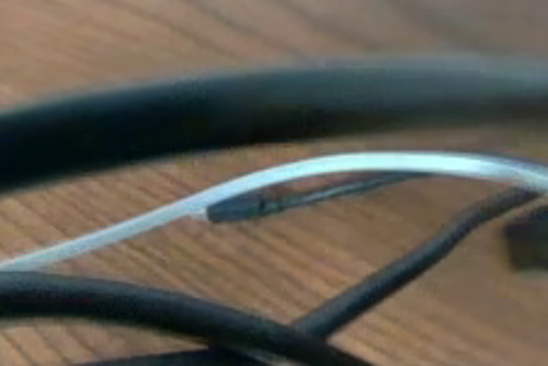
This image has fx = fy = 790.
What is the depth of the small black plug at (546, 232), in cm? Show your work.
Real size ≈ 1.9 cm
Edges: (546, 207), (546, 270)
Size in pixels = 270 - 207 = 63 px
Depth = focal length × real size / size in pixels = 790 × 1.9 / 63 = 23.8 cm
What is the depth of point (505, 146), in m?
0.243
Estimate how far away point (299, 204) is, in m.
0.278
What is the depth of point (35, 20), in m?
0.398
